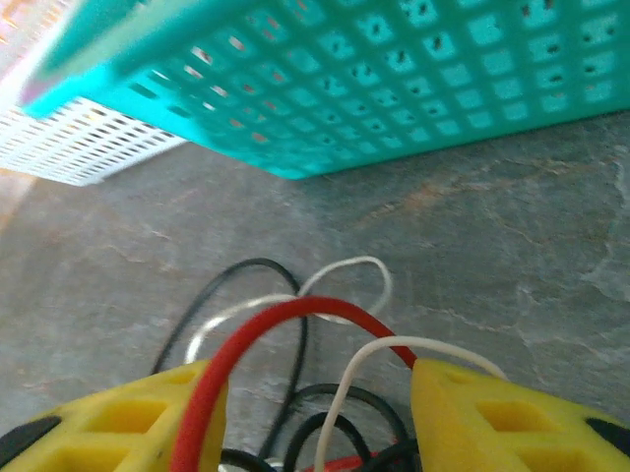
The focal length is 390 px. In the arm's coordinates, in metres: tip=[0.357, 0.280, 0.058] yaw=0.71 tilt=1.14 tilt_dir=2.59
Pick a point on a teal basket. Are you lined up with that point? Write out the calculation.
Teal basket: at (413, 88)
Where the gripper would land if lowered straight down: (388, 401)
Error right in the image: about 0.039 m
Error up in the image: about 0.071 m
Image right, in the arm's axes = (cos(yaw), sin(yaw)) = (cos(0.71), sin(0.71)) = (0.758, 0.652)
Image up, in the arm's axes = (-sin(yaw), cos(yaw)) = (-0.652, 0.758)
Move = error right * image right + error up * image up = 0.039 * (0.758, 0.652) + 0.071 * (-0.652, 0.758) = (-0.017, 0.079) m
New position = tip + move = (0.357, 0.280) + (-0.017, 0.079) = (0.340, 0.359) m
Distance to move = sqrt((-0.017)^2 + 0.079^2) = 0.081 m
Lined up (within 0.02 m)? 0.081 >= 0.02, so no
